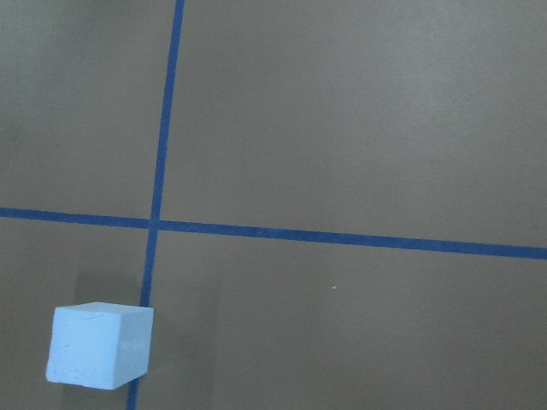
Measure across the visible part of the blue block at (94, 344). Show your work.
Physical span ≈ 8.2 cm
Endpoints: (51, 340), (149, 350)
Apparent span = √((149 - 51)² + (350 - 340)²) = 99 px
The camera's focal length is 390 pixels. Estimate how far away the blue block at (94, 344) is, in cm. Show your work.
Distance from the camera = focal length · physical span / apparent span = 390 · 8.2 / 99 = 32.3 cm
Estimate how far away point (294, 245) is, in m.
0.368
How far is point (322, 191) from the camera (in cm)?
37.2
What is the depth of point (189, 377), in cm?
36.2
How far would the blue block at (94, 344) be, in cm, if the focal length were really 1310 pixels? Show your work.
Distance from the camera = focal length · physical span / apparent span = 1310 · 8.2 / 99 = 108.5 cm
